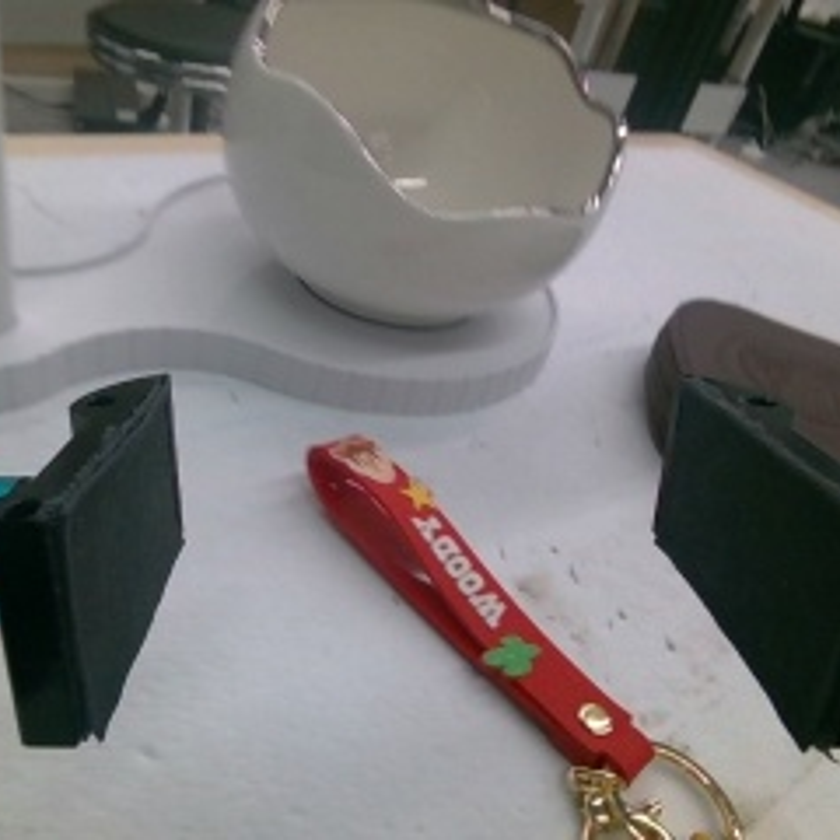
Q1. For the red strap, is its width over 1.2 in? Write 1 for yes and 0 for no.
A1. 0

Q2. Is it the red strap or the white stand at pixel 197,306 that's farther from the camera?
A2. the white stand

Q3. What's your best estimate of how long the red strap is? (Unit: inches)
A3. 4.2 in

